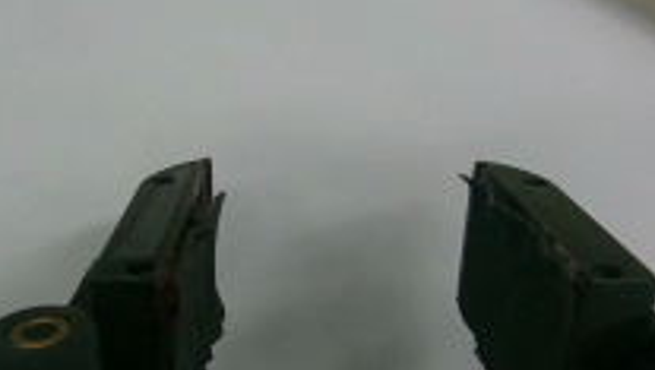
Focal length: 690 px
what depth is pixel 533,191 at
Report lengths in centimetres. 9.7 centimetres.
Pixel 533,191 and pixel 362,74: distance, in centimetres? 9.0 centimetres.
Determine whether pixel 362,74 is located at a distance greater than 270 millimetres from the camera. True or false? False.
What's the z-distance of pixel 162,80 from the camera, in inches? 6.8 inches.
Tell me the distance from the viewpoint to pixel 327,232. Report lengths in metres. 0.155 metres.
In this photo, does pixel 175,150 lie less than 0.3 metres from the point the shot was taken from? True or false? True.
